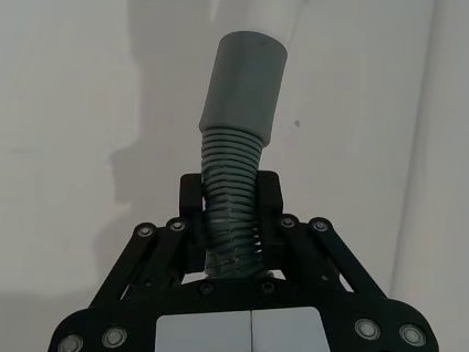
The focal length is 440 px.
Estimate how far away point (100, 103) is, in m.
0.261
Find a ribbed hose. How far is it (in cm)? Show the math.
Location: (230, 151)
Edges: (205, 202), (253, 202)
Apparent size = 253 − 205 = 48 px
Actual size ≈ 1.7 cm
Distance from the camera = focal length × actual size / apparent size = 440 × 1.7 / 48 = 15.6 cm
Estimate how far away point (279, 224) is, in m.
0.150
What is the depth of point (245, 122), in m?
0.162
